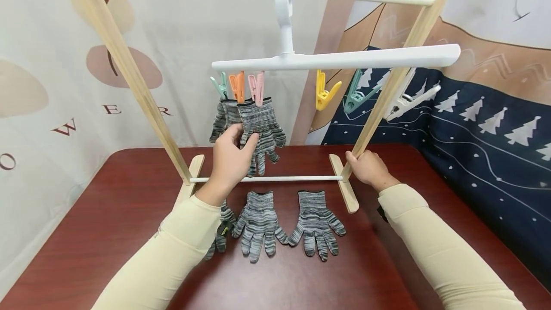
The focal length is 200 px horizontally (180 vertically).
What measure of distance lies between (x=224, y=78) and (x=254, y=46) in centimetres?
11.1

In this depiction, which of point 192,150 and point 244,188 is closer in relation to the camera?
point 244,188

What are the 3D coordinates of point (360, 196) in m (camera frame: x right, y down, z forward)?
(0.209, 0.126, 0.546)

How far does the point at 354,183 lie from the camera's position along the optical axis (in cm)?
56.8

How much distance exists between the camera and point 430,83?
1.830 feet

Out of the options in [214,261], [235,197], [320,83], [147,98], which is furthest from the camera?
[235,197]

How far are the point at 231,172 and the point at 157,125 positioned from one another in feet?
0.575

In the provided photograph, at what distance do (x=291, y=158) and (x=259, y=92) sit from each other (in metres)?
0.341

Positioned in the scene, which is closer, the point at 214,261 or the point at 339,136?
the point at 214,261

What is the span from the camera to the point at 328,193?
1.837ft

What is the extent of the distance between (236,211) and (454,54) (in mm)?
472

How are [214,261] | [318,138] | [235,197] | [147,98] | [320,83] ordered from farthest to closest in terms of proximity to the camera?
[318,138] > [235,197] > [214,261] > [147,98] > [320,83]

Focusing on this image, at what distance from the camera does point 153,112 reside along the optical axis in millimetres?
357

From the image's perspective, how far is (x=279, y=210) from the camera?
50.5cm

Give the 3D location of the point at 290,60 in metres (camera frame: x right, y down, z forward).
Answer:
(0.009, -0.142, 0.276)

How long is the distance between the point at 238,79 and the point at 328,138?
1.340 feet

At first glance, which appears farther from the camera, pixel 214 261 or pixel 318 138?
pixel 318 138

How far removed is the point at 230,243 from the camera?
0.431 meters

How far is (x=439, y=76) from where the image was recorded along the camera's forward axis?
542mm

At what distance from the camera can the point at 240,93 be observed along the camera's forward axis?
1.240 ft

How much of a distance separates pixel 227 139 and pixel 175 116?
0.295 metres

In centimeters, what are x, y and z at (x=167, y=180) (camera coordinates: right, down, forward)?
(-31.4, 7.9, 54.8)

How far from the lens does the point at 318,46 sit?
45.8 centimetres
